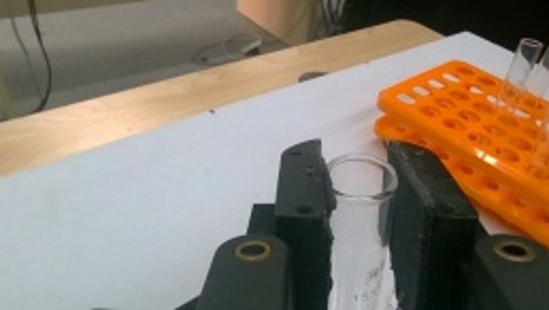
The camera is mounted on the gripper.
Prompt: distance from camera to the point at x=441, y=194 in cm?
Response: 8.1

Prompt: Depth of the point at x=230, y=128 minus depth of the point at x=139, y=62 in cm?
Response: -143.9

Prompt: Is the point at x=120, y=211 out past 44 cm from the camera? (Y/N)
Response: N

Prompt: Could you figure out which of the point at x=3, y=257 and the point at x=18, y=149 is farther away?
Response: point at x=18, y=149

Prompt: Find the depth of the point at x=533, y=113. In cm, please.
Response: 36.3

